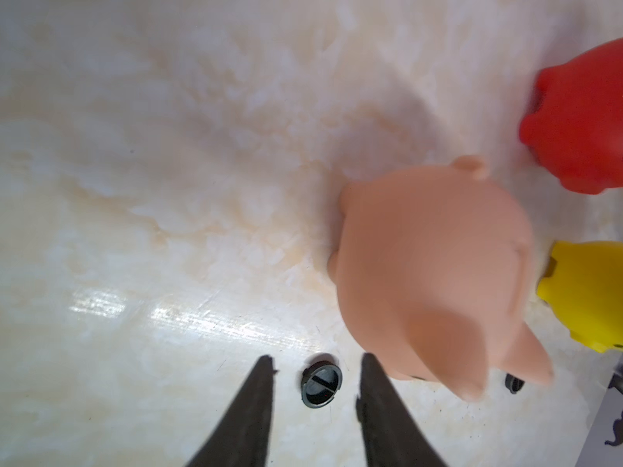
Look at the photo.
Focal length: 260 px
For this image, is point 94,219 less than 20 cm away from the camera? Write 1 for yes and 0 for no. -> 1
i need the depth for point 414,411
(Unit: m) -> About 0.277 m.
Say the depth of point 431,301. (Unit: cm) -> About 11.1 cm.
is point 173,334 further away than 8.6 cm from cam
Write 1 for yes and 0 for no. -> 1
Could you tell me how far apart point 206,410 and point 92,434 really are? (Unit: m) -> About 0.060 m.
